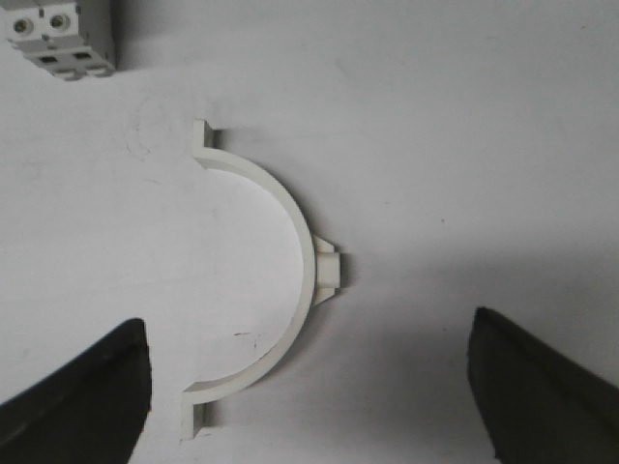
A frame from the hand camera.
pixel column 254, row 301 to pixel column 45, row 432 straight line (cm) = 17.4
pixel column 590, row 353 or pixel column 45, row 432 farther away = pixel column 590, row 353
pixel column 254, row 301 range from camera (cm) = 24.5
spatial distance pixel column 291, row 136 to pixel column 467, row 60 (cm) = 10.4
